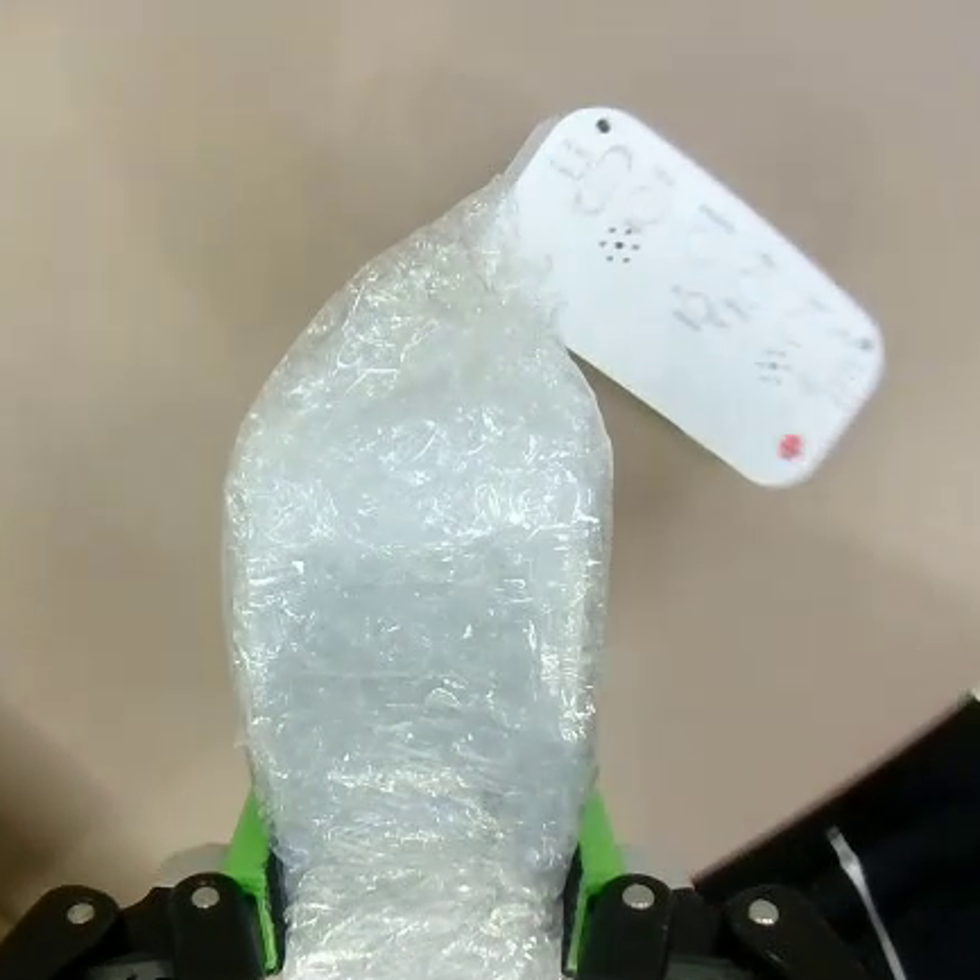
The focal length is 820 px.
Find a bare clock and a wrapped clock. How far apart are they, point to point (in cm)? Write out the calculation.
Bare clock: pixel (700, 299), depth ≈ 22.8 cm
Wrapped clock: pixel (422, 680), depth ≈ 11.6 cm
Offset in the image plane ≈ 13.4 cm
Depth offset = 22.8 - 11.6 = 11.2 cm
Distance = √(offset in the image plane² + depth offset²) = √(13.4² + 11.2²) = 17.5 cm
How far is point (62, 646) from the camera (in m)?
0.345
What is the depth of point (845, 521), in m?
0.306
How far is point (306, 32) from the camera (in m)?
0.236
